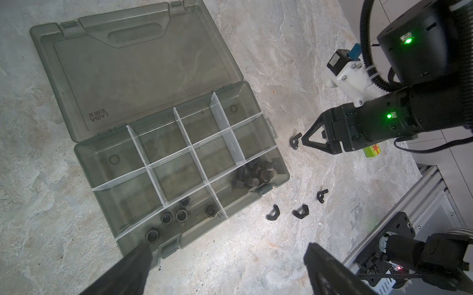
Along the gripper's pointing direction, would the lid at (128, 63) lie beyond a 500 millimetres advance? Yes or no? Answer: no
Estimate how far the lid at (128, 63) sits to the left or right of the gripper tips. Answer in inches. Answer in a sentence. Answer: The side-to-side move that centers the gripper on the lid at (128, 63) is 7.3 inches to the left.
